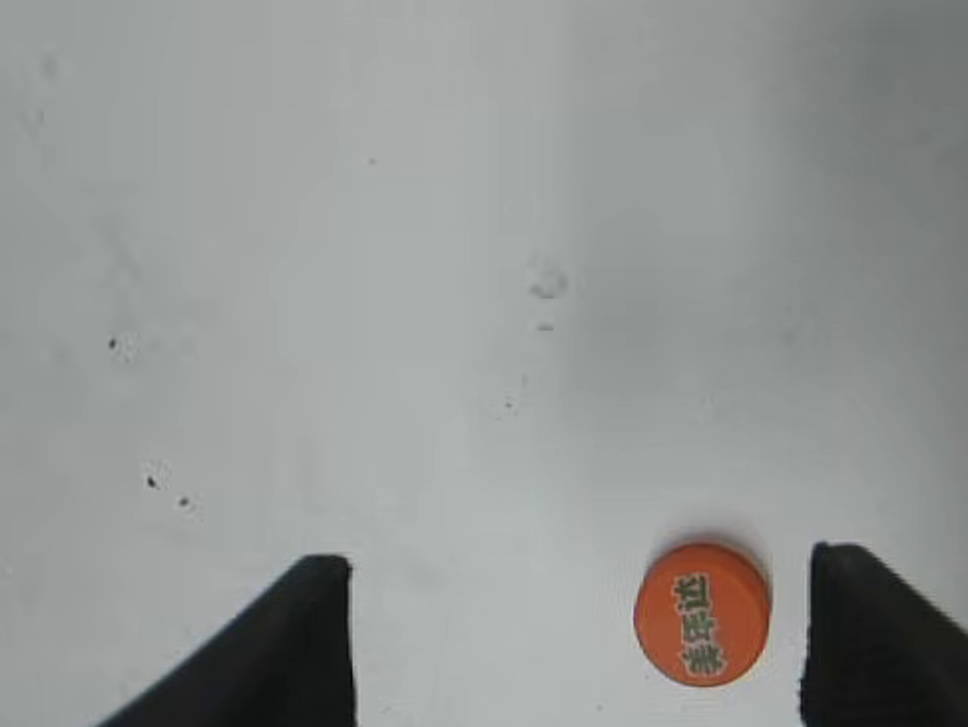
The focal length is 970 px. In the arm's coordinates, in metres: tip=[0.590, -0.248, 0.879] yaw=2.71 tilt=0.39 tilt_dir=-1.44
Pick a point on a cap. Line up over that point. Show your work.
Cap: pixel (702, 612)
Spot straight below the gripper: (665, 494)
Offset right in the picture ≈ 0.010 m
Offset up in the picture ≈ -0.023 m
Picture right, in the arm's axes = (cos(yaw), sin(yaw)) = (cos(2.71), sin(2.71)) = (-0.908, 0.418)
Picture up, in the arm's axes = (-sin(yaw), cos(yaw)) = (-0.418, -0.908)
Move = offset right * picture right + offset up * picture up = 0.010 * (-0.908, 0.418) + (-0.023) * (-0.418, -0.908) = (0.001, 0.025) m
New position = tip + move = (0.590, -0.248) + (0.001, 0.025) = (0.591, -0.223) m
Distance to move = sqrt(0.001^2 + 0.025^2) = 0.025 m
Lined up before moving (within 0.02 m)? 0.025 >= 0.02, so no
